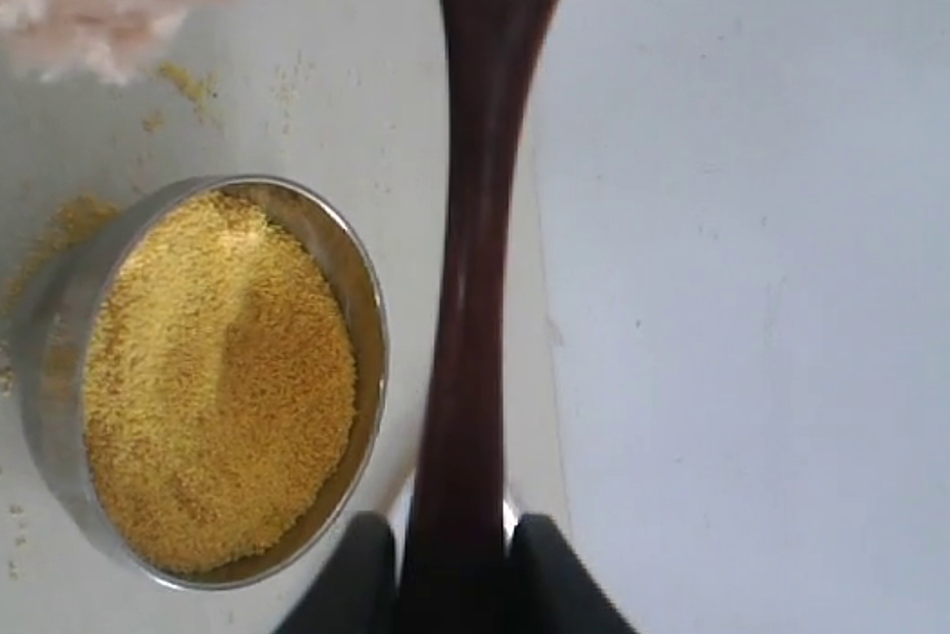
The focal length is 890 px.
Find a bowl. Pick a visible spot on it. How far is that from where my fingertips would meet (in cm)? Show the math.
Where the fingertips would meet: at (451, 579), depth ≈ 12.0 cm
Bowl: at (57, 307), depth ≈ 26.5 cm
Forward = object depth − fingertip depth = 26.5 − 12.0 = 14.5 cm
Right of the fingertips ≈ -11.7 cm
Down from the fingertips ≈ -4.2 cm
Distance = √(forward² + right² + down²) = √(14.5² + (-11.7)² + (-4.2)²) = 19.1 cm
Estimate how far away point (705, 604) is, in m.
0.643
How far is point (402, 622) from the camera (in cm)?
9.9
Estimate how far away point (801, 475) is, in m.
0.562
